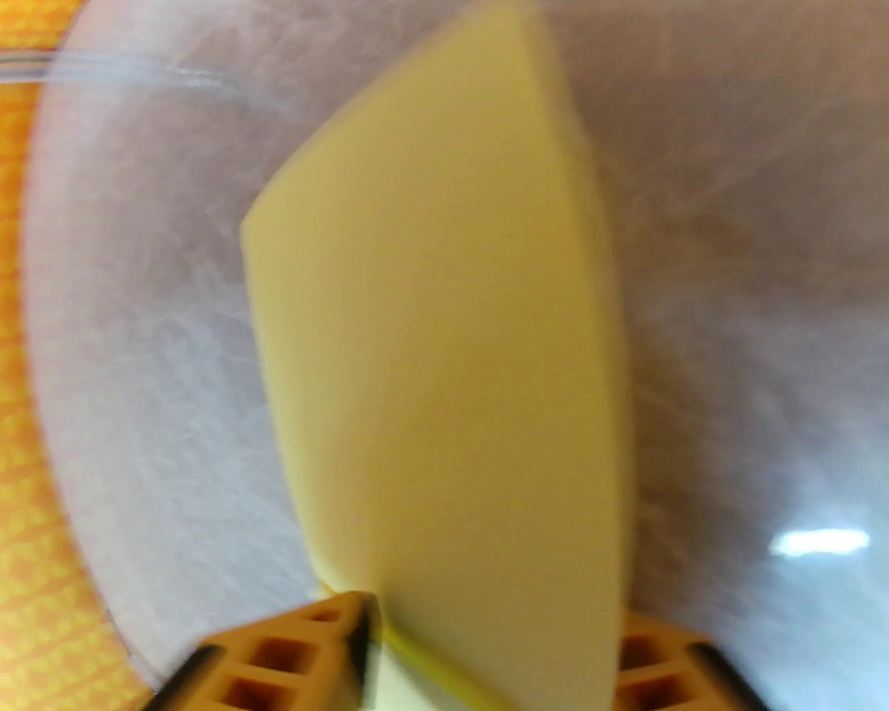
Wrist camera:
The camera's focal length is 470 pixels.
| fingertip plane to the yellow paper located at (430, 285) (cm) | 1.9 |
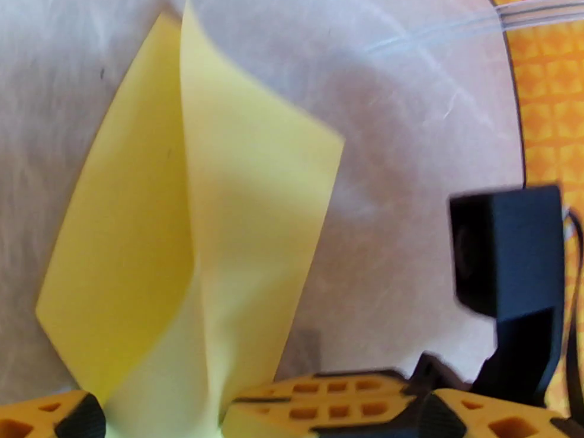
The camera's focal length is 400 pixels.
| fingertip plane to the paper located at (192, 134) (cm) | 6.8 |
